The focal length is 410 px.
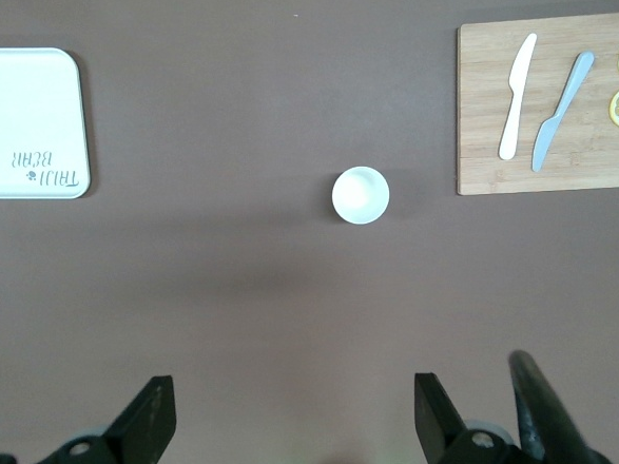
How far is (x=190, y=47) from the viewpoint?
598 mm

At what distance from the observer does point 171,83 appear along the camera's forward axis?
0.61 m

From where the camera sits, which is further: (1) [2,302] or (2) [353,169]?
(1) [2,302]

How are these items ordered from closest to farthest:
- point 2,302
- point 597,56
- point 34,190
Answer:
point 597,56 → point 34,190 → point 2,302

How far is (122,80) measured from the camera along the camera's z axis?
0.61m

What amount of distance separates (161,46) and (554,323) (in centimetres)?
74.3

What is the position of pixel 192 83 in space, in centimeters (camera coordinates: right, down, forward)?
(-17.3, -22.0, 60.7)

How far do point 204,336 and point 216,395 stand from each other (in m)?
0.11

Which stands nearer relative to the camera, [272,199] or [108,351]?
[272,199]

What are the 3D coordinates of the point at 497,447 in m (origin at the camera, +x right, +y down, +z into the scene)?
(0.046, 0.053, 0.099)

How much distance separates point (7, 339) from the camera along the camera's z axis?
2.313 feet

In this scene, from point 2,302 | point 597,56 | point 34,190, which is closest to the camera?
point 597,56

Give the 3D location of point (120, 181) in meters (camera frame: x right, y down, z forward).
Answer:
(-0.294, -0.078, 0.642)

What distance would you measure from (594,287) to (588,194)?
0.492 feet

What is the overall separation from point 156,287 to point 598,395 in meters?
0.76

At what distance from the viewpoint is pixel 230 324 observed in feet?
2.22

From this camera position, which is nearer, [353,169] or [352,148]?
[353,169]

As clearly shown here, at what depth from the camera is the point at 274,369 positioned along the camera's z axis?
2.255 feet

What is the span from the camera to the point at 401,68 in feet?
1.92

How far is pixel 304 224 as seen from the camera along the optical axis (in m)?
0.64

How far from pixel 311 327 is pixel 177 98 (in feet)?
1.35

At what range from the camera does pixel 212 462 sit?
2.394ft

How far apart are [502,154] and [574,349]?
13.70 inches
